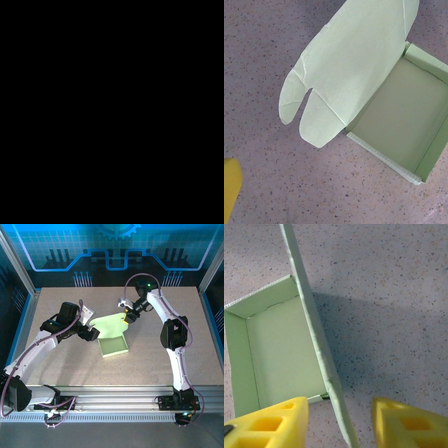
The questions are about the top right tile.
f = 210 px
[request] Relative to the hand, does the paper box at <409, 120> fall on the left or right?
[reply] right
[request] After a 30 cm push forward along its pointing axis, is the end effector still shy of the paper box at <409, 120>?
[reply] no
